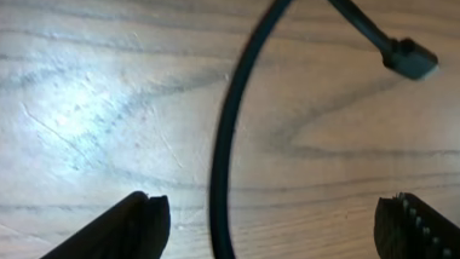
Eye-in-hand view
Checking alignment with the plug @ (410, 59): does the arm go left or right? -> Right
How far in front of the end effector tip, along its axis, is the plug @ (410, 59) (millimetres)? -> 130 millimetres
